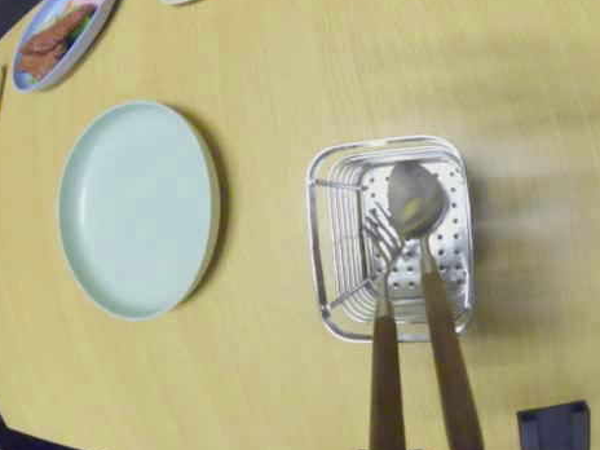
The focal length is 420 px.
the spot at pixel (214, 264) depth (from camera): 34 cm.
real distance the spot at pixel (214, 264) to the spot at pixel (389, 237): 15 cm.
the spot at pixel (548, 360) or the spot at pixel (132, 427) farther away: The spot at pixel (132, 427).
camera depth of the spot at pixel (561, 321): 24 cm.
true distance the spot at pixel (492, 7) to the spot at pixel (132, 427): 59 cm.
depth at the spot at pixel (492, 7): 25 cm.
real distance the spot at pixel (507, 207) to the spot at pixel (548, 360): 13 cm.
